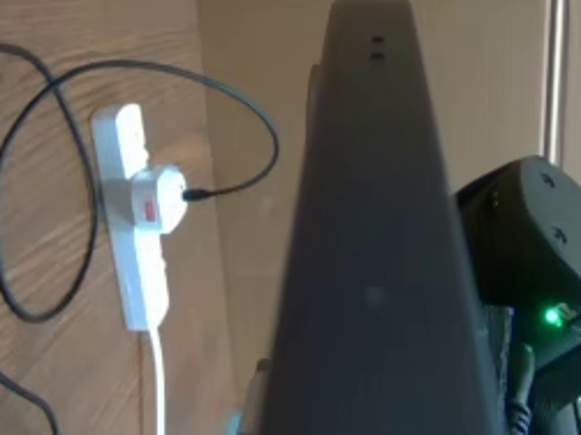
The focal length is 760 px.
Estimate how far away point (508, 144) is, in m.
0.948
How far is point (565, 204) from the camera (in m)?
0.237
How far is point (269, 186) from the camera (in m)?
0.997
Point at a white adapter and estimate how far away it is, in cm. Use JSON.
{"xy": [144, 202], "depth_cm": 63.5}
